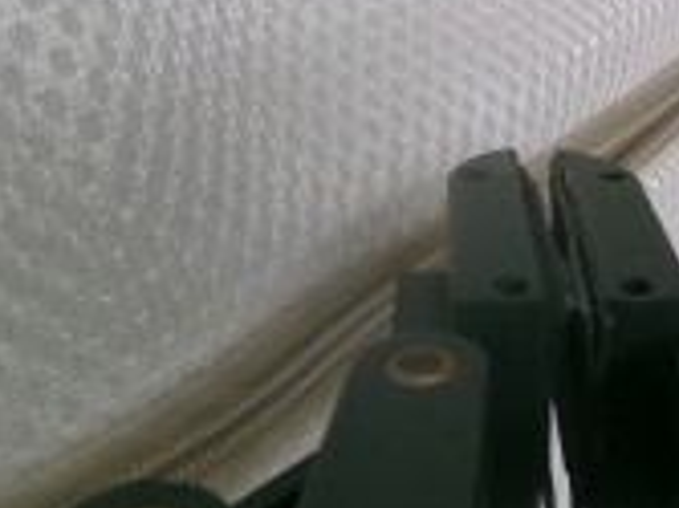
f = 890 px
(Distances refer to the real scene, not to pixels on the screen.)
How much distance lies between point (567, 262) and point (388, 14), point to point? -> about 2.4 inches
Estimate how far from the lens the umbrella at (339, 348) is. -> not found
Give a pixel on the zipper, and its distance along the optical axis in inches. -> (262, 375), 4.6 inches
